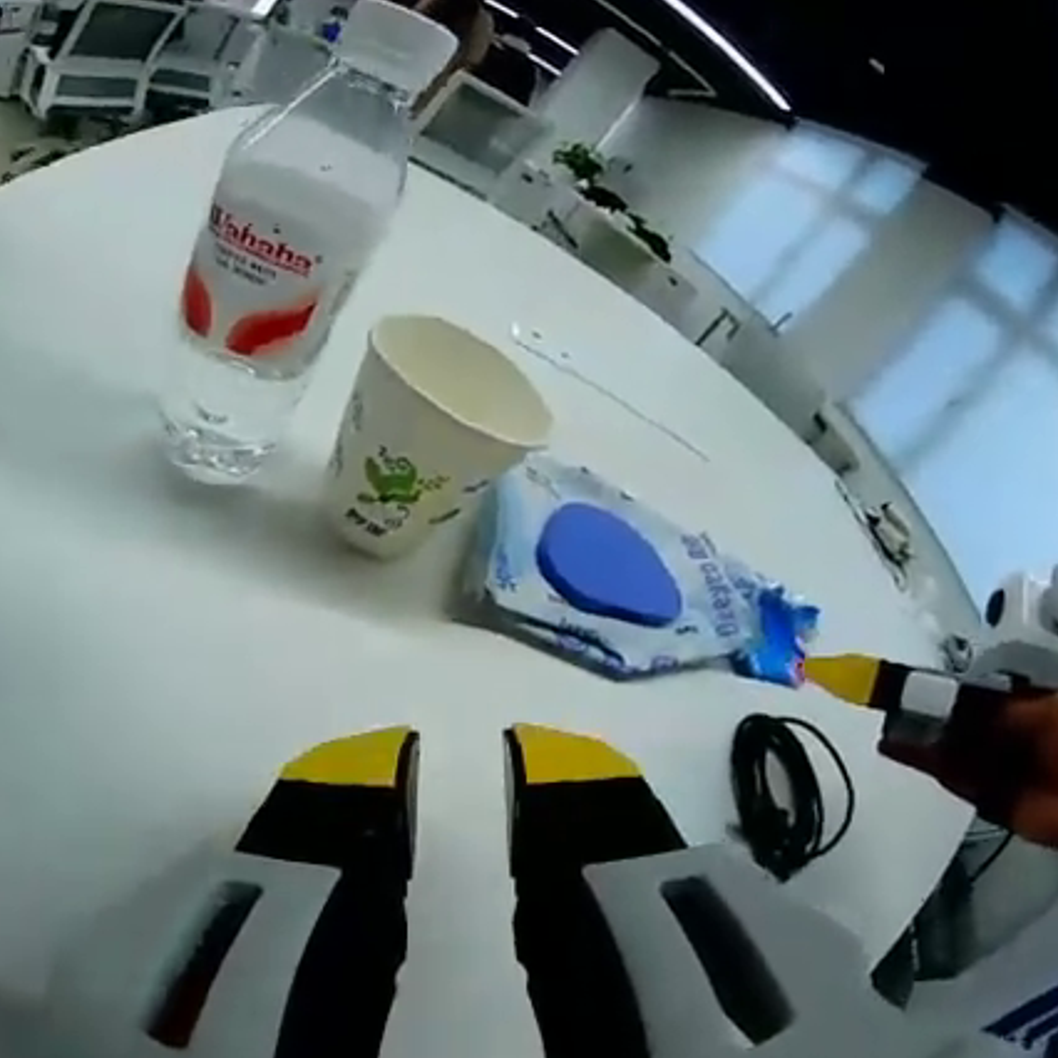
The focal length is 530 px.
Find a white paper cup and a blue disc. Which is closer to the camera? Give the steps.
White paper cup: pixel (443, 411), depth ~ 15.8 cm
Blue disc: pixel (599, 565), depth ~ 27.9 cm
Compare the depths: 15.8 < 27.9
Closer to the camera: white paper cup
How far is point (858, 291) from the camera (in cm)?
234.7
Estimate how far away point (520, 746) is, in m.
0.099
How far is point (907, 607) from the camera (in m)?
0.967
